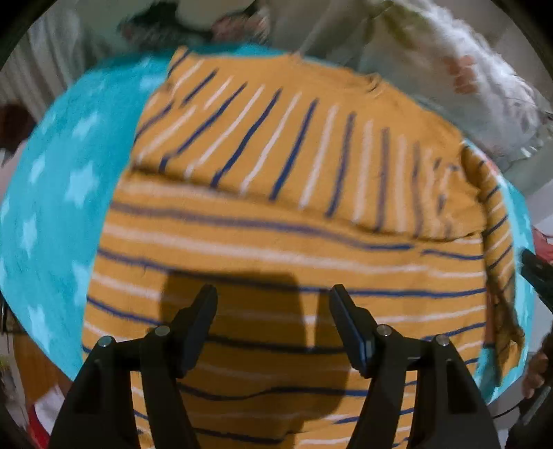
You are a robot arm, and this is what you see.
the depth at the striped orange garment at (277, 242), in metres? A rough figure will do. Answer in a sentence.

The camera is 0.14 meters from the striped orange garment at (277, 242).

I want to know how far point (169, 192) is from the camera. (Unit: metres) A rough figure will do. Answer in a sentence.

That's 0.15 meters.

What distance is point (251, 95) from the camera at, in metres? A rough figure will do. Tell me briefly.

Somewhere near 0.18 meters.

